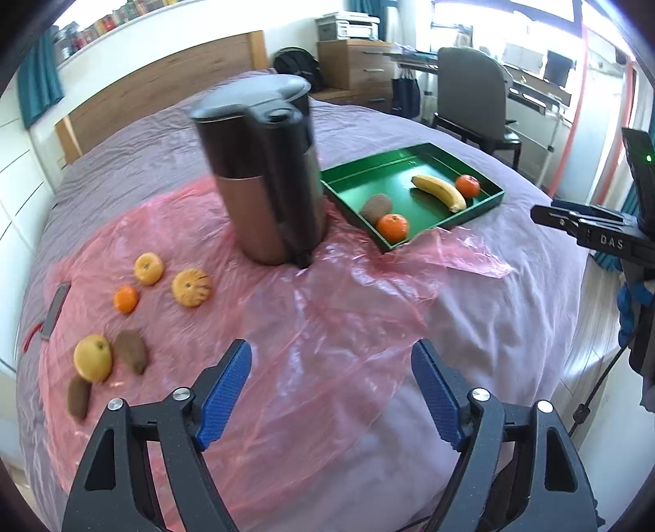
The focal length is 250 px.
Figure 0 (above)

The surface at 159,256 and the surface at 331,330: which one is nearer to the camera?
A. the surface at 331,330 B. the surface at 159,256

A. the surface at 331,330

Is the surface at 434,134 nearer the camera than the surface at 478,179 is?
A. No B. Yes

A. No

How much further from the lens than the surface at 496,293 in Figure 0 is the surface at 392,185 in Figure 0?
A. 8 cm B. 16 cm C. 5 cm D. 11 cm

B. 16 cm

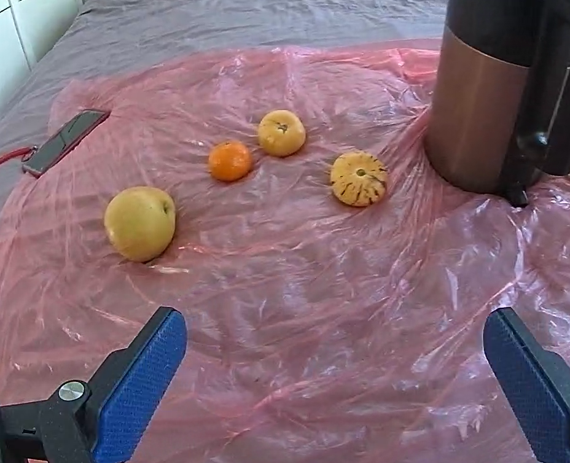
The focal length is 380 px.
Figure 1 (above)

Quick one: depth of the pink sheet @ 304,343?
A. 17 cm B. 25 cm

B. 25 cm

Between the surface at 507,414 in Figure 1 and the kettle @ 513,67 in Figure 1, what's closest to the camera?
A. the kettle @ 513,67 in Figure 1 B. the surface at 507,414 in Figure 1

B. the surface at 507,414 in Figure 1

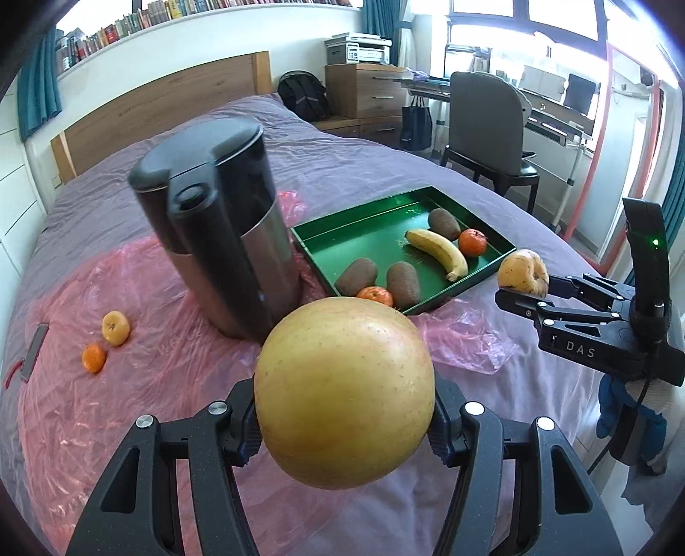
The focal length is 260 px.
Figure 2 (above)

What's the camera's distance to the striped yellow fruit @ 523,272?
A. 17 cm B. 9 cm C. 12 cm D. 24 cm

A. 17 cm

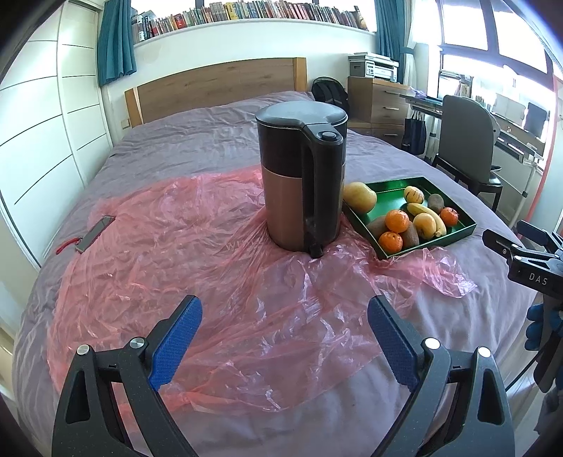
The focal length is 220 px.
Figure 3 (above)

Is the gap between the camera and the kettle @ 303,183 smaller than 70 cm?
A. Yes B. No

A. Yes

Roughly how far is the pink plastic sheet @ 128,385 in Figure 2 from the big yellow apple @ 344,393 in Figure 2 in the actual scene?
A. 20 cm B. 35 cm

B. 35 cm

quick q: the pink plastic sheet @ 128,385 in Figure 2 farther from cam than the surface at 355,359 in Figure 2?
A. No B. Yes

B. Yes

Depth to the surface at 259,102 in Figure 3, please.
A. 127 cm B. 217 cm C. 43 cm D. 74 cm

A. 127 cm

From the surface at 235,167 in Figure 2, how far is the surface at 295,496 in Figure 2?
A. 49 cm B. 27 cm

B. 27 cm

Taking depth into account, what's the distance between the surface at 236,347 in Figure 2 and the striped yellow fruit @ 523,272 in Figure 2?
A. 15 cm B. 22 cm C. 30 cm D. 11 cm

C. 30 cm

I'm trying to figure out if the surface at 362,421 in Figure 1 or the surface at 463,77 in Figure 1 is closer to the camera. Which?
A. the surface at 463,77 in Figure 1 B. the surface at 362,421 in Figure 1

B. the surface at 362,421 in Figure 1

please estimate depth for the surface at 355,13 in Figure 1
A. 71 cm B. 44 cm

A. 71 cm

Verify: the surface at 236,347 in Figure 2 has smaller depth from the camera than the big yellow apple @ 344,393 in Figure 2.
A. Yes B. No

B. No

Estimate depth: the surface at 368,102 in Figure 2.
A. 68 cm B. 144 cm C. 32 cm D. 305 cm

B. 144 cm

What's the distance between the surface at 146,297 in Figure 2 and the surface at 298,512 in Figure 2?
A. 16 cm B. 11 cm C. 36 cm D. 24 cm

C. 36 cm

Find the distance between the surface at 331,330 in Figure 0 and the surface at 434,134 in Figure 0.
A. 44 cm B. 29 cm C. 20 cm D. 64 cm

D. 64 cm

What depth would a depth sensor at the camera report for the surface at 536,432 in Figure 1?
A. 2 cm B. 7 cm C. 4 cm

B. 7 cm

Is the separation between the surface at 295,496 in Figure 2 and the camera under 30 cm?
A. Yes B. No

A. Yes

